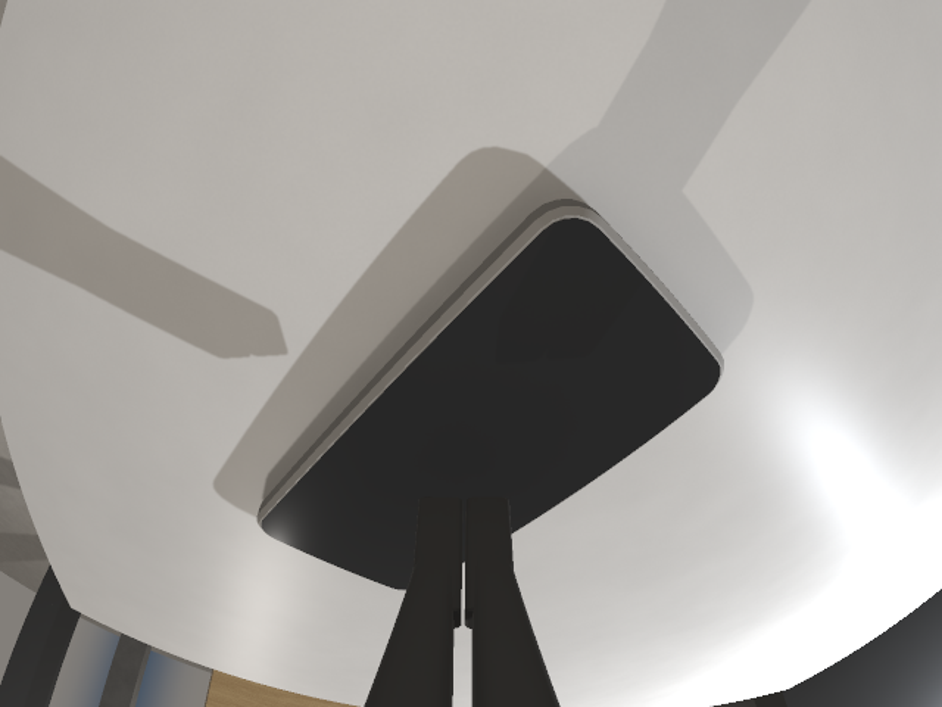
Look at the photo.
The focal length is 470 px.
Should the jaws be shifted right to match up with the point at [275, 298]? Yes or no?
no
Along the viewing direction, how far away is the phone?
roughly 11.0 cm
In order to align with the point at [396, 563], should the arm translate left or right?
left
